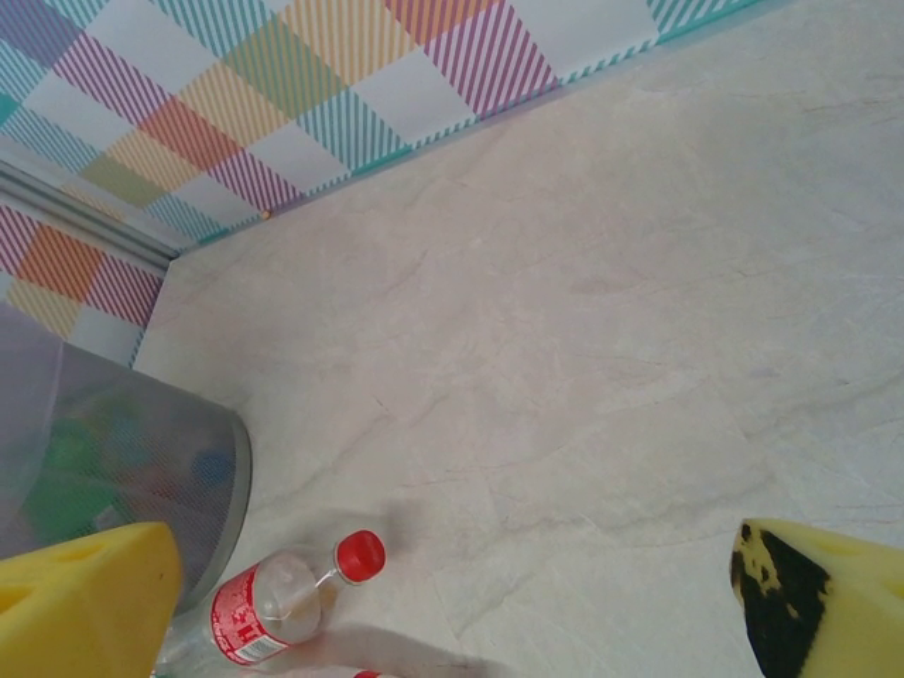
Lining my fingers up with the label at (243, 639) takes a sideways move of 13.7 cm left.
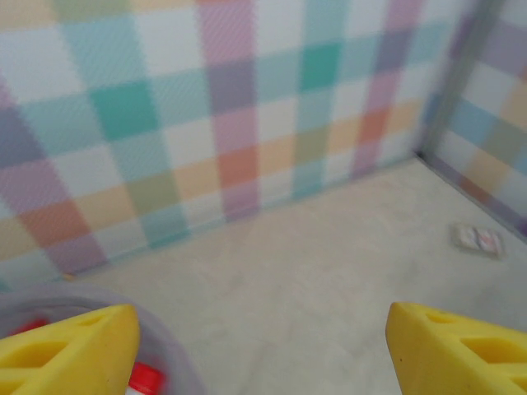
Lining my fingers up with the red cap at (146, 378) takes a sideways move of 8.8 cm left.
